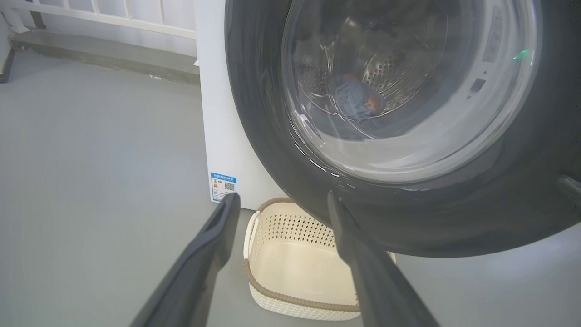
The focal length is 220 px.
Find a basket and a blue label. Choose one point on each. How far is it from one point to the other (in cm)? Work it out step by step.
Basket: at (294, 264), depth: about 52.8 cm
Blue label: at (222, 185), depth: about 55.4 cm
Offset across the image: about 25.9 cm
Depth offset = 55.4 - 52.8 = 2.6 cm
Straight-line distance = sqrt(offset across the image^2 + depth offset^2) = sqrt(25.9^2 + 2.6^2) = 26.0 cm
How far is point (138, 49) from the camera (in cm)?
106.4
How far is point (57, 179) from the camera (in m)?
0.569
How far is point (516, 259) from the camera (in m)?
0.642
